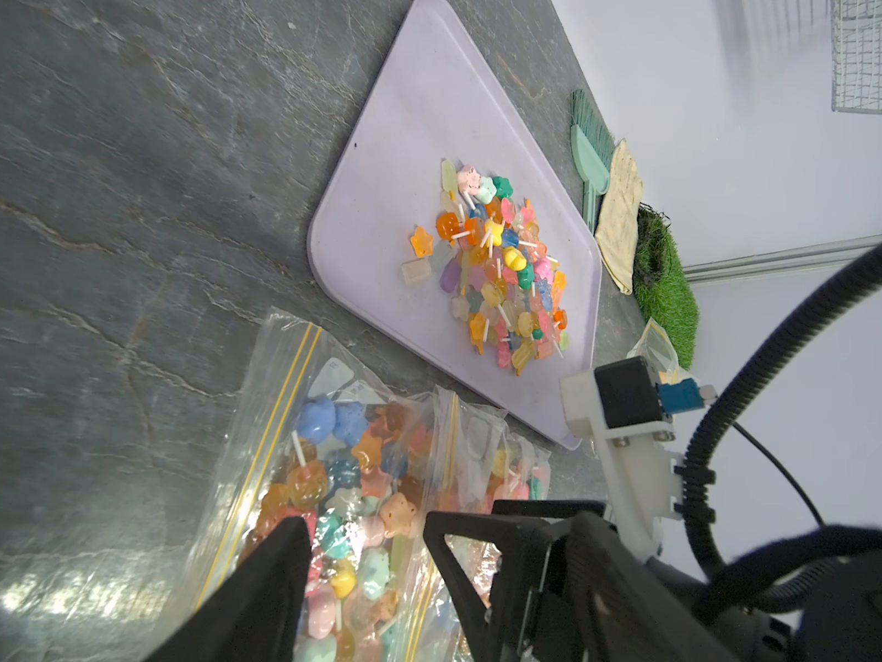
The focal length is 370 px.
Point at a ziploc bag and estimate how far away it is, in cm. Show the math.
Position in the image: (328, 444)
Endpoints: (215, 472), (410, 540)
Size in the image = √((410 − 215)² + (540 − 472)²) = 207 px
True size ≈ 11.4 cm
Distance = focal length × true size / size in the image = 370 × 11.4 / 207 = 20.4 cm
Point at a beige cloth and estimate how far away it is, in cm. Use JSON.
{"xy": [615, 230], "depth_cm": 59.6}
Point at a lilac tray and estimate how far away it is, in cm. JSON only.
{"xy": [439, 111], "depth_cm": 31.0}
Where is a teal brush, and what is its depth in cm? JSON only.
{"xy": [593, 145], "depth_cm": 54.7}
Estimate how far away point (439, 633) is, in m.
0.235
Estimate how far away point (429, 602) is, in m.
0.228
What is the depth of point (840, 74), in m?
0.418
